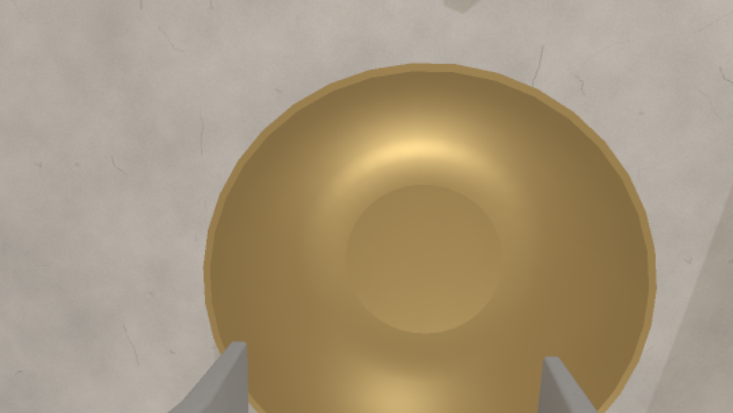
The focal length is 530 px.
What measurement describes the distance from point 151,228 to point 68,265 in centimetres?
5.1

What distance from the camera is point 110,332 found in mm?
292

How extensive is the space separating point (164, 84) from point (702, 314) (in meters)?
0.29

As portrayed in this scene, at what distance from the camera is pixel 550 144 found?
0.714 feet

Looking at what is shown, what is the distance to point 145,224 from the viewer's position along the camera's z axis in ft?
0.91

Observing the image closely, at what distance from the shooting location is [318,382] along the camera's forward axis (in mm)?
259

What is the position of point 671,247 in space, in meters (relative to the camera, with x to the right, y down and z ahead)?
(0.148, 0.020, 0.251)

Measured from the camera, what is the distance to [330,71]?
0.25 meters

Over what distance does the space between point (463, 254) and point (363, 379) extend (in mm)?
80

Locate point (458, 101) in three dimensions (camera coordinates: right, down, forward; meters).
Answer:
(0.038, -0.044, 0.218)

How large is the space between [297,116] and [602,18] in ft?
0.47

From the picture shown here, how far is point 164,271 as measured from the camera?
0.922ft

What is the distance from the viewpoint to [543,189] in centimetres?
23.6

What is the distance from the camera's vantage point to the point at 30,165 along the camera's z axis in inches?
10.85

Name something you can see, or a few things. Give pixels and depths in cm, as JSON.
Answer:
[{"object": "bowl", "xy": [426, 262], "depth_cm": 26.1}]
